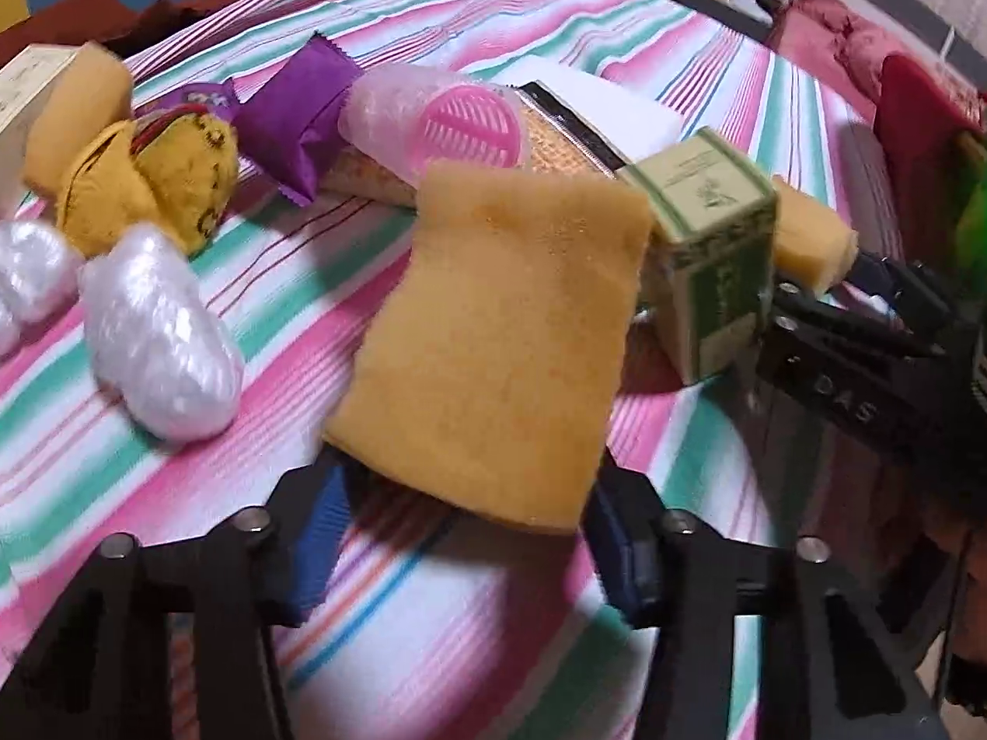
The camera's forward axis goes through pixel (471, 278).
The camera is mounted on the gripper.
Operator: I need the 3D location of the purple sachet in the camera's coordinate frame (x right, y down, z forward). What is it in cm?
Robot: (-5.6, -6.5, 15.3)
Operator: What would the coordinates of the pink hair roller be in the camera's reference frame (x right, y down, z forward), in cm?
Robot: (-0.4, -4.9, 13.4)
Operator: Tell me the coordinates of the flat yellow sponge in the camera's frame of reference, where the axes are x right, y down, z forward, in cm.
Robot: (0.8, 0.7, 9.7)
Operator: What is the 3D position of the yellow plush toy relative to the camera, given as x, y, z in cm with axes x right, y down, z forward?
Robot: (-10.2, -3.9, 13.7)
